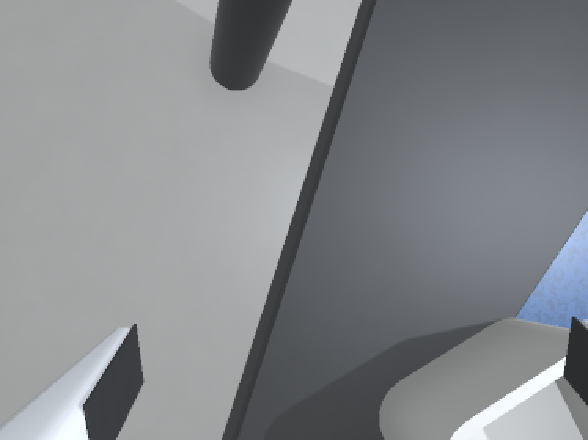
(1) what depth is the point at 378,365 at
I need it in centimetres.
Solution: 24.7
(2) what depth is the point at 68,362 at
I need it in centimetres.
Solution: 91.0
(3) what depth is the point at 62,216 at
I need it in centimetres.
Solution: 92.2
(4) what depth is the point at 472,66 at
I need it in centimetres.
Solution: 26.4
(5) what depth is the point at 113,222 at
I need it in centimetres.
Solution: 93.7
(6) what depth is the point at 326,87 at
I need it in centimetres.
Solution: 102.3
